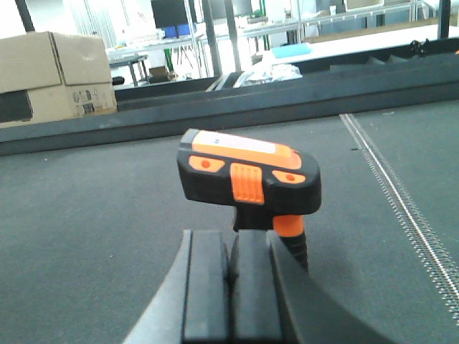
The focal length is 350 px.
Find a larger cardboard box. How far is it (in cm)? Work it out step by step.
Location: (56, 78)
Edge pixels: (47, 32), (58, 119)
Apparent span = sqrt((58 - 47)^2 + (119 - 32)^2) = 88 px
Physical span ≈ 22.0 cm
Depth = focal length * physical span / apparent span = 350 * 22.0 / 88 = 87.5 cm
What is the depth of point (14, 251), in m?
0.51
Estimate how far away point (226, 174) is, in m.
0.24
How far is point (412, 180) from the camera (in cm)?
50.6
